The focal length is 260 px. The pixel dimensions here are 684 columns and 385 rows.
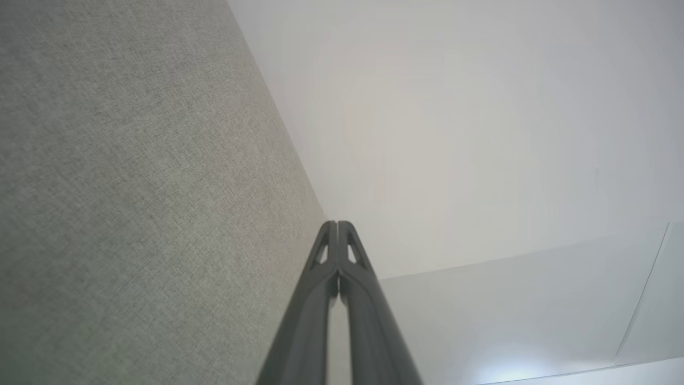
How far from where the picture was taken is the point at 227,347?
0.186 metres

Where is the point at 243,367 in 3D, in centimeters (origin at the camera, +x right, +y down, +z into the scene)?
(-7.4, 14.0, 19.5)

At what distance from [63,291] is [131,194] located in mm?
59

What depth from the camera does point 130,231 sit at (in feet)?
0.480

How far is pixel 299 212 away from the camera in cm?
36.4

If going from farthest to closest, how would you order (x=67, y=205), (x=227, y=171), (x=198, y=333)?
(x=227, y=171)
(x=198, y=333)
(x=67, y=205)

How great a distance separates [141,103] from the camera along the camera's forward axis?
0.575ft

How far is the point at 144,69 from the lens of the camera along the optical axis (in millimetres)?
185

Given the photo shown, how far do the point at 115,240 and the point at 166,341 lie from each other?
6.6 centimetres

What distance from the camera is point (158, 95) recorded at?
0.191 meters

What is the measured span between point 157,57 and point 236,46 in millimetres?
164

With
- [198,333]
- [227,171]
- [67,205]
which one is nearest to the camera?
[67,205]

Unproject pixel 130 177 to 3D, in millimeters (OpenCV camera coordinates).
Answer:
(-127, -4, 155)

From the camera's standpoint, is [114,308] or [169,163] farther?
[169,163]

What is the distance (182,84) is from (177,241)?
0.439ft

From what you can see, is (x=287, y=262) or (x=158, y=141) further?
(x=287, y=262)

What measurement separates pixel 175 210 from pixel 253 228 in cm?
8.1

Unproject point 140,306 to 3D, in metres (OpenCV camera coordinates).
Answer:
(-0.112, 0.068, 0.142)

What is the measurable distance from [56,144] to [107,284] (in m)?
0.075

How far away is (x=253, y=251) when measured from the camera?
9.40 inches

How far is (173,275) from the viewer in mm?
164

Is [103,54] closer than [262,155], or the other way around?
[103,54]

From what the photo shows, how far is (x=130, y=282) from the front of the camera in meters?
0.140
